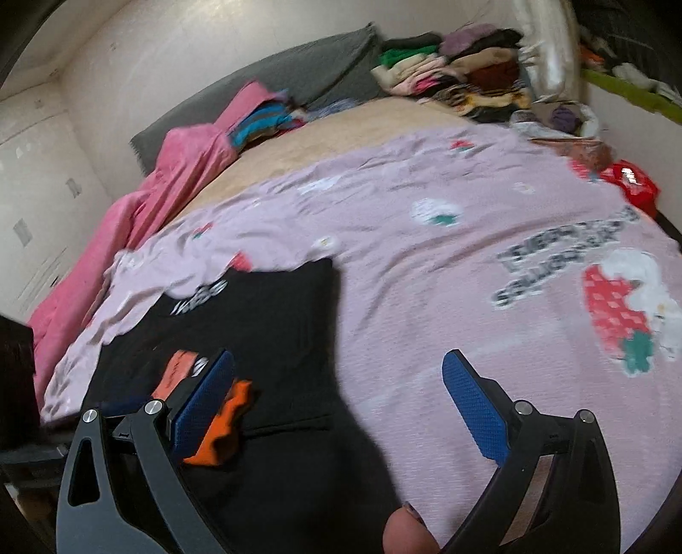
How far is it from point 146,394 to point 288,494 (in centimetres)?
19.5

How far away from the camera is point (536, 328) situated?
0.507ft

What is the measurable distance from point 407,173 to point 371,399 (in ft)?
1.20

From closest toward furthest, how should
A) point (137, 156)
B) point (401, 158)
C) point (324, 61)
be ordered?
point (401, 158) < point (324, 61) < point (137, 156)

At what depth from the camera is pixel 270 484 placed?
13.3cm

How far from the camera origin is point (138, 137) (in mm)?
1509

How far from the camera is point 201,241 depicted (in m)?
0.49

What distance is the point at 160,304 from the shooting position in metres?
0.32

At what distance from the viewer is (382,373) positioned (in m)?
0.18

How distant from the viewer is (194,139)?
1.12 meters

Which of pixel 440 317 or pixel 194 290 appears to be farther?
pixel 194 290

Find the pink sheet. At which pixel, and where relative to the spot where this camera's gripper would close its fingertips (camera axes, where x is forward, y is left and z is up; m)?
(426, 263), offset (0.115, -0.084, 0.052)

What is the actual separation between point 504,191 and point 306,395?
347 mm

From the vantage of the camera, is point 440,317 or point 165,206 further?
point 165,206

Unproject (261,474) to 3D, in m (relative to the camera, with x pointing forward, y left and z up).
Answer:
(0.140, 0.055, -0.137)

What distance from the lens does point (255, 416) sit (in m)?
0.17

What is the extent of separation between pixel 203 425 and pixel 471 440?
14.3cm

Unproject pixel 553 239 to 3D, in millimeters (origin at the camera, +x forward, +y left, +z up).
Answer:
(199, -221, 42)
